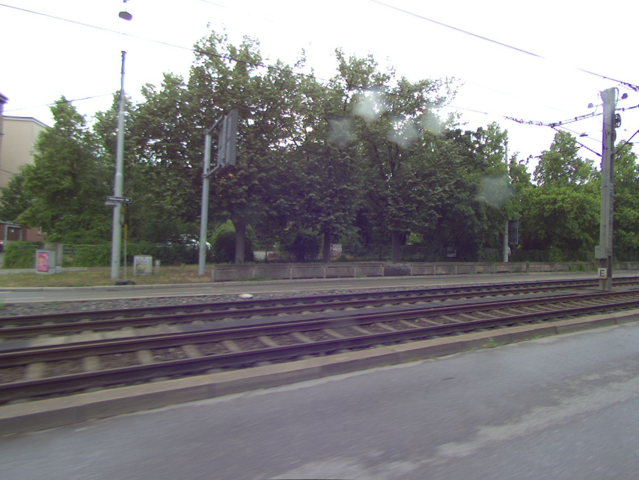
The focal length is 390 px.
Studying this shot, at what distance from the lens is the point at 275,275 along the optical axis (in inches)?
816

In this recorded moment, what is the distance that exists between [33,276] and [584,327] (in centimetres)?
2026

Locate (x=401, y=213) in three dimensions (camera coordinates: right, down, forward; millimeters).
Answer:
(5589, -1740, 27144)

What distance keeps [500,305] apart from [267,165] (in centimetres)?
1489

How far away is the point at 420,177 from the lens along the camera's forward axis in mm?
28008

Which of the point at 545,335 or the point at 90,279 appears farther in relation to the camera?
the point at 90,279

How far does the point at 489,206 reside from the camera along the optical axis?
31.6 m

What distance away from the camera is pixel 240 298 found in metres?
11.7

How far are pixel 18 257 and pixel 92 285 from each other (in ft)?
30.9

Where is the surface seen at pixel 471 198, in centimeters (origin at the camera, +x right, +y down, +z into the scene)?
(1082, -284, 2820)

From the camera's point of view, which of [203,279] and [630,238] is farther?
[630,238]

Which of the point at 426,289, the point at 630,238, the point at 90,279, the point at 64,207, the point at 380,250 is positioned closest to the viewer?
the point at 426,289

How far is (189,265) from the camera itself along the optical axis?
21.7 metres

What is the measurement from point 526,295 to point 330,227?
42.4 feet

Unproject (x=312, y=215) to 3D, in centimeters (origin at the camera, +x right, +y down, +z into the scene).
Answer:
(-41, -141, 2394)

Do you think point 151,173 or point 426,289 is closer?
point 426,289

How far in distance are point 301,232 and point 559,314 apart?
2138 cm

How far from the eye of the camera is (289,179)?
24292 mm

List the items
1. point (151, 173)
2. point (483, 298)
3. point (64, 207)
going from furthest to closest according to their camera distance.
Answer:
point (64, 207)
point (151, 173)
point (483, 298)

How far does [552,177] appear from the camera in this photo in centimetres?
3819

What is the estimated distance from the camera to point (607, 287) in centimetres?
1584

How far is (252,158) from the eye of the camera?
21.5 meters

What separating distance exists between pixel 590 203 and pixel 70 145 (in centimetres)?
4314
